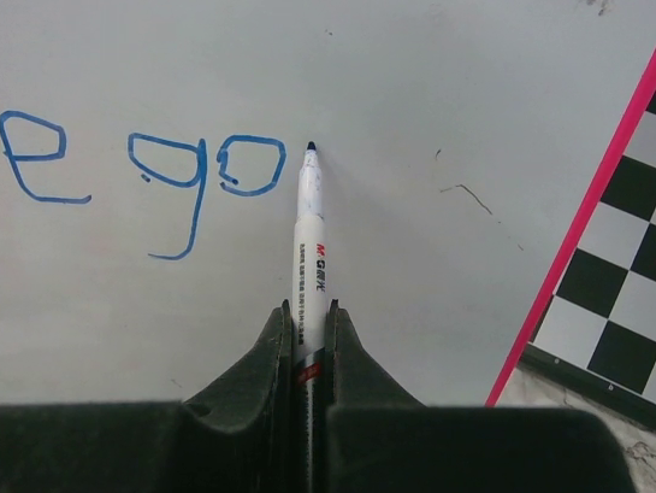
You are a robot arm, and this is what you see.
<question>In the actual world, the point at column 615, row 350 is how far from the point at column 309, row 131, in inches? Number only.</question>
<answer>9.8</answer>
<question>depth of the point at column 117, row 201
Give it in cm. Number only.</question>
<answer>19.6</answer>
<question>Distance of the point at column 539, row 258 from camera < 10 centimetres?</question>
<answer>No</answer>
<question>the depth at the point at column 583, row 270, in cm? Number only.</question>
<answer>30.5</answer>
